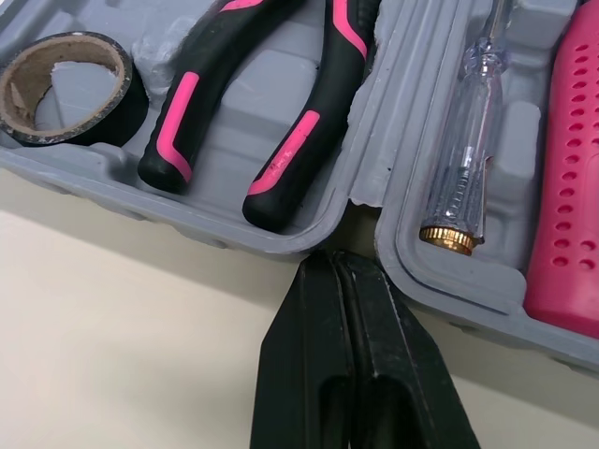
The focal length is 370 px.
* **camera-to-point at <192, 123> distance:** 3.9 inches
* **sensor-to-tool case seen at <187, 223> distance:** 3.3 inches
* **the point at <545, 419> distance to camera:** 3.3 inches
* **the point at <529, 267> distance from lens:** 3.4 inches
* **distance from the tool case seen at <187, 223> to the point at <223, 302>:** 1.0 inches
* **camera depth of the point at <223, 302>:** 3.8 inches
